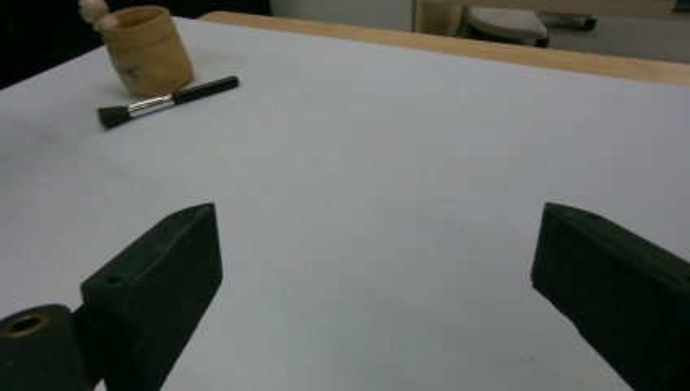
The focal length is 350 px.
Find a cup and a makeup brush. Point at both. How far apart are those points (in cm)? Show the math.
Cup: pixel (150, 57), depth ≈ 37.0 cm
Makeup brush: pixel (117, 114), depth ≈ 36.2 cm
Gap in the image plane ≈ 6.8 cm
Depth gap = 37.0 - 36.2 = 0.8 cm
Total distance = √(gap in the image plane² + depth gap²) = √(6.8² + 0.8²) = 6.8 cm
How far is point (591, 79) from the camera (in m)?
0.335
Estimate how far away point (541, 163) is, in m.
0.261
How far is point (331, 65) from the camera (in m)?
0.413
